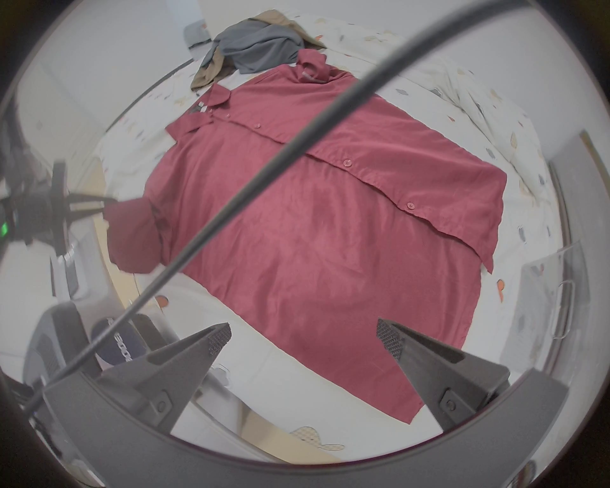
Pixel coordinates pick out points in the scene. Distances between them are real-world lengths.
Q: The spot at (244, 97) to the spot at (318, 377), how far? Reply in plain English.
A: distance from the spot at (244, 97) to the spot at (318, 377) is roughly 52.8 cm
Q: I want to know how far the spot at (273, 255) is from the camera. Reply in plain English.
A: The spot at (273, 255) has a depth from the camera of 19.2 cm.
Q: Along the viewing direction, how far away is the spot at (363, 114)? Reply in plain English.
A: The range from the camera to the spot at (363, 114) is 24.8 cm.
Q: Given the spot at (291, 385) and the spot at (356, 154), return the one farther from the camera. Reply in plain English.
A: When the spot at (291, 385) and the spot at (356, 154) are compared by camera distance, the farther is the spot at (356, 154).
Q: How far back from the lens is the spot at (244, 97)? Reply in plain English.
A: The spot at (244, 97) lies at roughly 28.6 cm from the camera.
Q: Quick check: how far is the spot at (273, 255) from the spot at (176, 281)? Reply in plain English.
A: The estimated distance from the spot at (176, 281) to the spot at (273, 255) is 15.1 cm.
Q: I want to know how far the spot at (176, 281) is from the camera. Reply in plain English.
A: The camera depth at the spot at (176, 281) is 19.5 cm.
